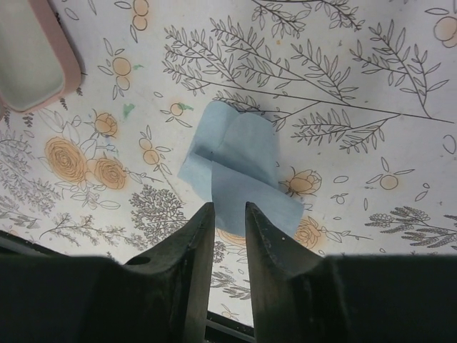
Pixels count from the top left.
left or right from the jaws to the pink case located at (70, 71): Left.
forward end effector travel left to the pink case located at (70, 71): 7.7 cm.
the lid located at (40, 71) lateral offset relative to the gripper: Left: 13.0 cm.
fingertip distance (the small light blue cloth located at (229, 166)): 3.2 cm.
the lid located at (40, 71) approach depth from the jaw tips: 9.7 cm.
